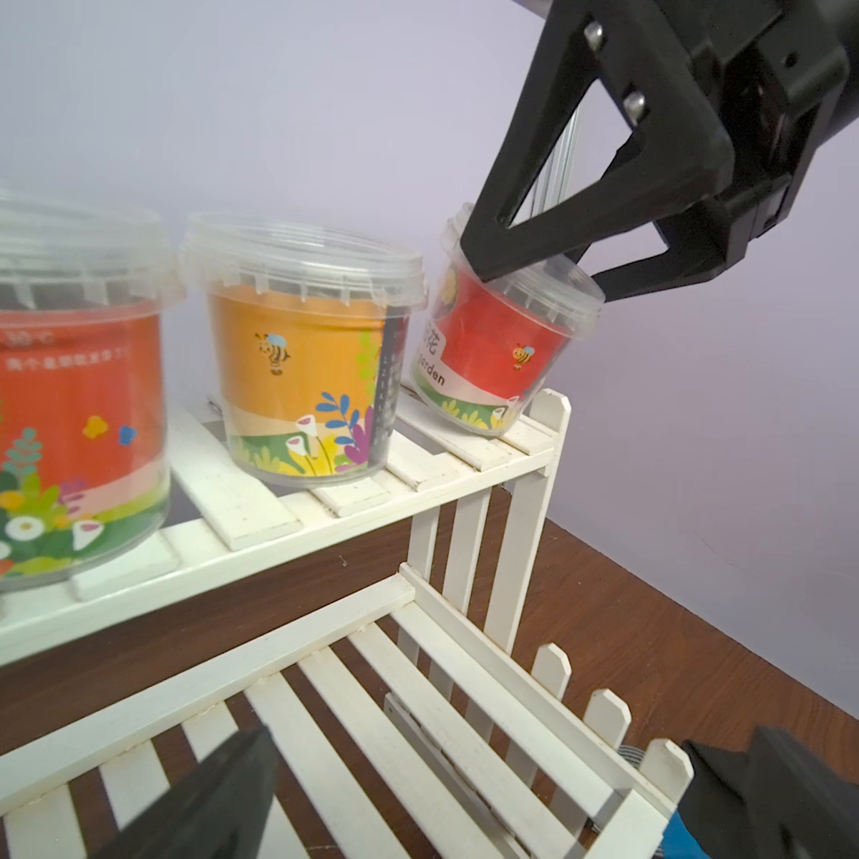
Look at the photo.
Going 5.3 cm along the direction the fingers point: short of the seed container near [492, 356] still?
yes

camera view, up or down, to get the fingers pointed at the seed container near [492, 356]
up

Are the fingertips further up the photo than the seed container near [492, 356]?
no

